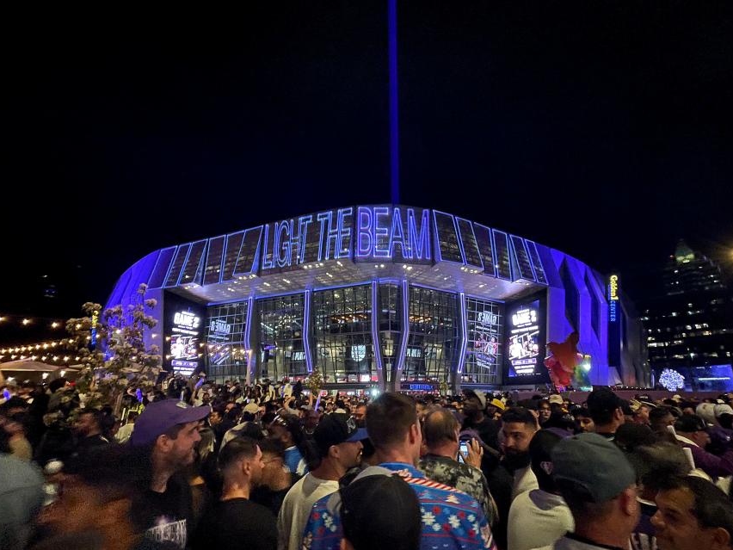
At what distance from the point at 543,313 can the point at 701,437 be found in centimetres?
5062

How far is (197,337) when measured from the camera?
59941 mm

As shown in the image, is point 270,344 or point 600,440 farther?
point 270,344

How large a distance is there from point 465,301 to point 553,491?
5487cm

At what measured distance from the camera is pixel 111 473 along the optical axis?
1.88 m

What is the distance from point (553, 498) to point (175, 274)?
57.3 metres

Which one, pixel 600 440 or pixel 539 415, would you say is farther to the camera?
pixel 539 415

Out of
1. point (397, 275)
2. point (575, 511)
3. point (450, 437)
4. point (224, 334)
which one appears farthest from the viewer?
point (224, 334)

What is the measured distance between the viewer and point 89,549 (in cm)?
130

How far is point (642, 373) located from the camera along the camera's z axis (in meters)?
67.4

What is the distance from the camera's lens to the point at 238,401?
1525cm

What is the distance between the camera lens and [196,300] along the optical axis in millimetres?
60417

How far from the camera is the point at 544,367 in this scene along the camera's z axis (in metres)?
52.1

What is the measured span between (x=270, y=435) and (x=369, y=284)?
4814cm

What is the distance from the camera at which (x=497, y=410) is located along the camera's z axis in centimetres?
1047

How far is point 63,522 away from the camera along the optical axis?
1.54 meters

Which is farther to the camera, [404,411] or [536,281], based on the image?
[536,281]

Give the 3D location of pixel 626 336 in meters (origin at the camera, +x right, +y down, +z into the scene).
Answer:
(37.33, 8.77, 63.48)

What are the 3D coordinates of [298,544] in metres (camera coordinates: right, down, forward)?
(-0.49, 1.96, 3.23)

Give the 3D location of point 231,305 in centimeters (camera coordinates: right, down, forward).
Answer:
(-1880, 434, 6191)

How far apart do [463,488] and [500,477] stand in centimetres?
130

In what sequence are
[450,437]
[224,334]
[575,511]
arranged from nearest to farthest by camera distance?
1. [575,511]
2. [450,437]
3. [224,334]

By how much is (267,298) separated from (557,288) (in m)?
37.2
